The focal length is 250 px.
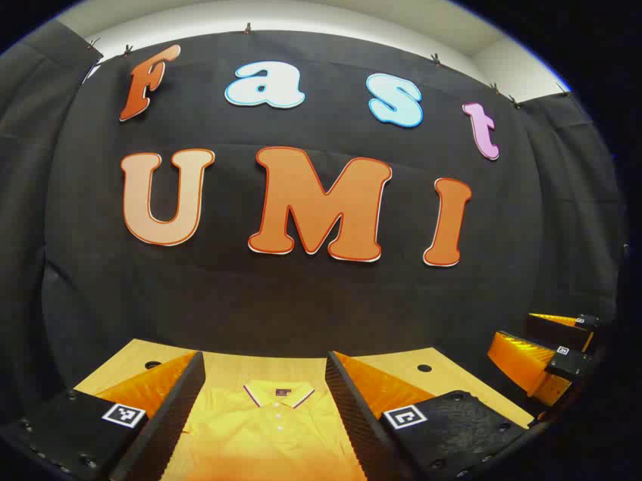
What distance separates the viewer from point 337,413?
1.388 feet

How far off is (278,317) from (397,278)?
1.297 feet

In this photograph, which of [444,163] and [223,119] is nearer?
[223,119]

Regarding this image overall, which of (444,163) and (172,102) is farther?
(444,163)

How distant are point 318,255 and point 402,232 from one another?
0.273 metres

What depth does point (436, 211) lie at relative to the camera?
739 millimetres

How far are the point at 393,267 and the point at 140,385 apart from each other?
73.1 cm

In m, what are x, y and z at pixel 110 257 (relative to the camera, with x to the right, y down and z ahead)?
(-0.640, 0.053, 0.538)

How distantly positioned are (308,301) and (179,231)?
0.445 meters

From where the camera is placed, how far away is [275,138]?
2.049ft

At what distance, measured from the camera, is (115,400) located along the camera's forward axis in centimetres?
5.3

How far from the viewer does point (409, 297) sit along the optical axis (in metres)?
0.749

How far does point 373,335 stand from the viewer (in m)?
0.746

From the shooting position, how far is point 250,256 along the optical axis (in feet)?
2.150

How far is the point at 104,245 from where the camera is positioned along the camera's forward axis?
528mm

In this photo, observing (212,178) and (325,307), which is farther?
(325,307)

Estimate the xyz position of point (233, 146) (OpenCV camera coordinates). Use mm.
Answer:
(-230, -306, 605)

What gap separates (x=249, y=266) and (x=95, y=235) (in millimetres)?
524

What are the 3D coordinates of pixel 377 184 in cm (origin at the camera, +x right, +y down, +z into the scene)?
(17.0, -18.5, 68.8)

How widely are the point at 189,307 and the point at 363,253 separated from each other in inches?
21.97

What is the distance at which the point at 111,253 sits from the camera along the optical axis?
539mm
